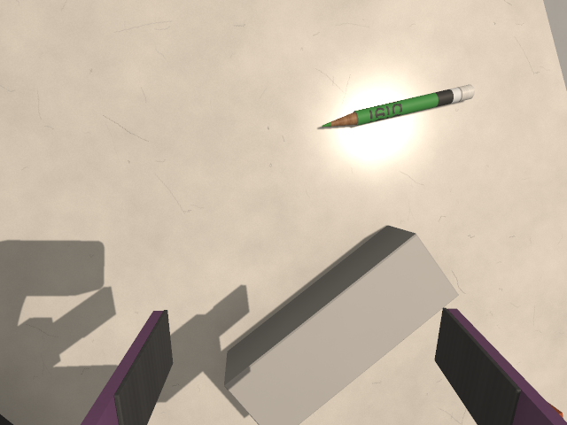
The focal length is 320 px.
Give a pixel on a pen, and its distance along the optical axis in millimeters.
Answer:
(405, 106), 230 millimeters

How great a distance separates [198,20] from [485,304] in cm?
30.4

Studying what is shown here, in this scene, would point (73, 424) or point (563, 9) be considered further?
point (563, 9)

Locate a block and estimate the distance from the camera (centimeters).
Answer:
[337, 328], 20.4 centimeters

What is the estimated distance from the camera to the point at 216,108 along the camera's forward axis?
22.4 centimetres

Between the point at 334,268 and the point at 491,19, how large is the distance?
0.721 feet

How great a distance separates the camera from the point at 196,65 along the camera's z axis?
220 millimetres

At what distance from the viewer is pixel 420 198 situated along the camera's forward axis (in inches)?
9.78

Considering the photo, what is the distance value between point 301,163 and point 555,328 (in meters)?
0.257

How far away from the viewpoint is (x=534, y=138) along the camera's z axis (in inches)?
10.07

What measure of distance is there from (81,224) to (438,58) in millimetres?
280

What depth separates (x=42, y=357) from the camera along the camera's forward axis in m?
0.225

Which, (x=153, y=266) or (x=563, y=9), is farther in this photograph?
(x=563, y=9)

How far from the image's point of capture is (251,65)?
224 mm

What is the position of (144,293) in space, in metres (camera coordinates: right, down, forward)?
(-0.098, 0.057, 0.229)

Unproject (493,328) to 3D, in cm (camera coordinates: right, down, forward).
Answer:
(17.3, 9.5, 26.7)

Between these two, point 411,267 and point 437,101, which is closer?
point 411,267

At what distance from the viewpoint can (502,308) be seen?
266 mm

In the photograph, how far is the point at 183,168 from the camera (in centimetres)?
22.5
